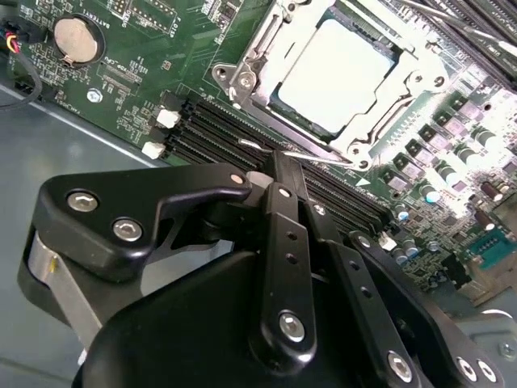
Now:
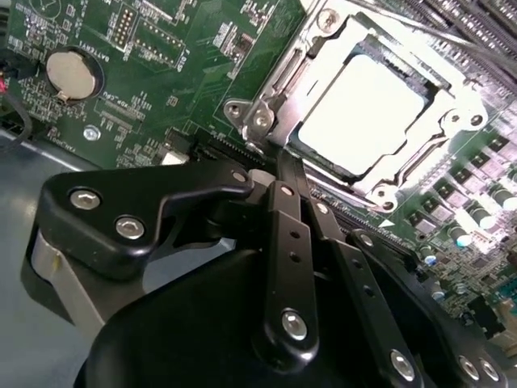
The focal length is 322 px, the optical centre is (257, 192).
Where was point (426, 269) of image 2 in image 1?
[400, 226]
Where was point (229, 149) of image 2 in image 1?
[218, 110]
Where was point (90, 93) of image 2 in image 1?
[92, 57]
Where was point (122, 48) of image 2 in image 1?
[121, 15]
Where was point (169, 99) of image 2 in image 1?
[163, 64]
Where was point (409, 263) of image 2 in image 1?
[384, 219]
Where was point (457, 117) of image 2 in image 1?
[420, 78]
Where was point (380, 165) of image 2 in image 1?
[353, 123]
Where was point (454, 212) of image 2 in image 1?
[423, 170]
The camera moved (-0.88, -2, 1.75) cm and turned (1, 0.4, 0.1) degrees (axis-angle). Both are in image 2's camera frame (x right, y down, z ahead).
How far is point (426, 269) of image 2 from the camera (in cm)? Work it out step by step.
In image 1: (400, 226)
Lens distortion: small
Without the rotation = (400, 226) rotated by (-1, -0.4, -0.1) degrees = (398, 231)
Shift in y = 231 - 269 = -38 px
Pixels from centre = 231 - 192 = 39 px
Depth = (focal length * move down - pixels from centre * move ahead) / shift = (322 * (-2) - 39 * 1.75) / (-38) = (-644 - 68.25) / (-38) = -712.25 / (-38) = 18.7 cm
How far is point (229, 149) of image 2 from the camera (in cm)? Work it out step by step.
In image 1: (218, 110)
Lens distortion: small
Without the rotation = (218, 110) rotated by (-1, -0.4, -0.1) degrees = (216, 116)
Shift in y = 116 - 149 = -33 px
Pixels from centre = 116 - 192 = -76 px
Depth = (focal length * move down - pixels from centre * move ahead) / shift = (322 * (-2) - (-76) * 1.75) / (-33) = (-644 - (-133)) / (-33) = -511 / (-33) = 15.5 cm
